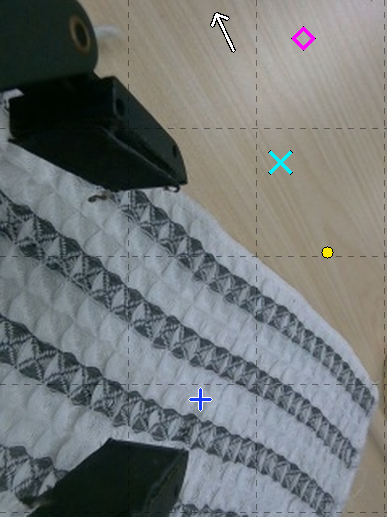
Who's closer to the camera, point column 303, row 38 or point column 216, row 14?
Point column 216, row 14 is closer to the camera.
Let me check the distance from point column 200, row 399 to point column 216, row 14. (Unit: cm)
18.6 centimeters or so.
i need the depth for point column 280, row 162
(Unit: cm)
Maybe 20.1 centimeters.
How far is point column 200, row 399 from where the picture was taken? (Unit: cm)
It's roughly 15.8 centimeters from the lens.
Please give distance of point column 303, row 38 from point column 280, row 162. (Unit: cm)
Roughly 8.1 centimeters.
